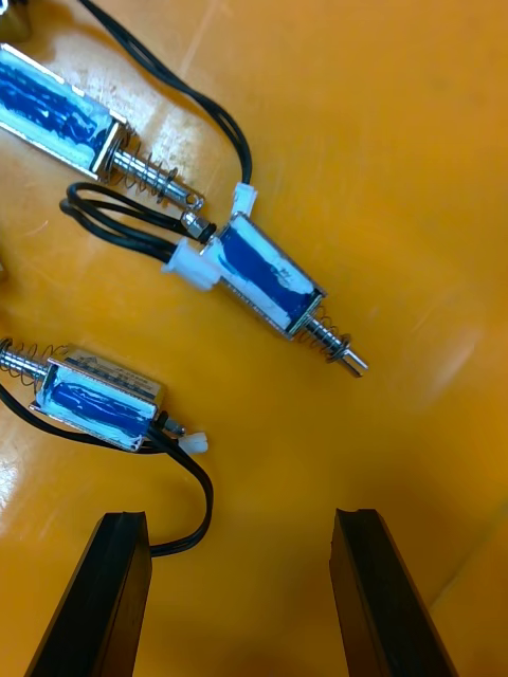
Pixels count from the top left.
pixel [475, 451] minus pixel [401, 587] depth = 0.052 m
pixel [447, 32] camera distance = 0.104 m
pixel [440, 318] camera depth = 0.120 m
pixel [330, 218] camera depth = 0.112 m
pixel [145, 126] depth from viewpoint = 0.104 m
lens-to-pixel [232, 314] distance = 0.116 m
